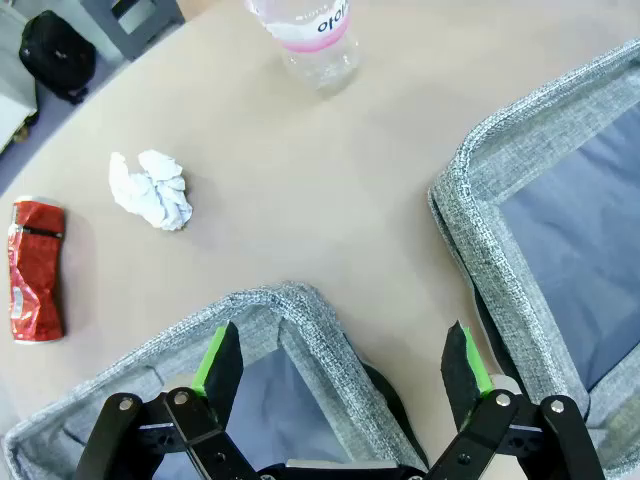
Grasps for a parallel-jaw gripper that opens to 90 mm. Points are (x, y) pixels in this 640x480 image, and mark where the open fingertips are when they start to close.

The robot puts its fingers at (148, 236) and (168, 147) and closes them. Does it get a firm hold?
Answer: Yes

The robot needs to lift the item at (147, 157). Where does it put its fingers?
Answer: [[139, 232], [174, 144]]

